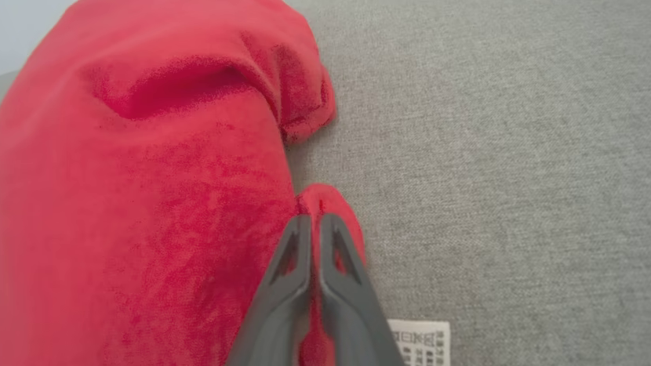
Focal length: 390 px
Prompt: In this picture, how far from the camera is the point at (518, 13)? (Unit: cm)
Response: 22.0 cm

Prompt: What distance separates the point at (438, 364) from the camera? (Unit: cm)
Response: 10.4 cm

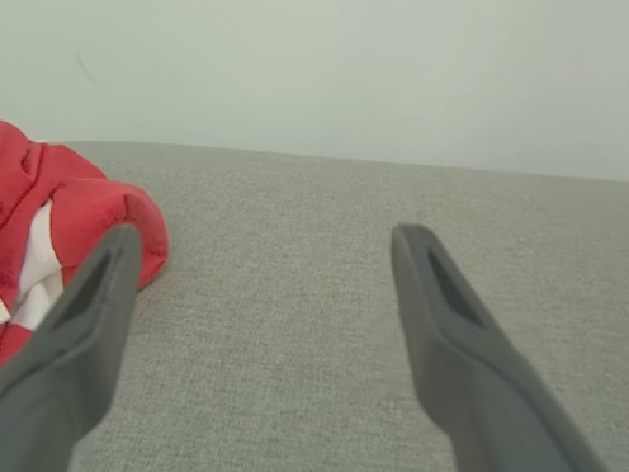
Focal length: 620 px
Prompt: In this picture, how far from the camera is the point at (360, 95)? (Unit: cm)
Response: 63.2 cm

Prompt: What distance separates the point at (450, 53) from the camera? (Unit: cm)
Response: 60.8 cm

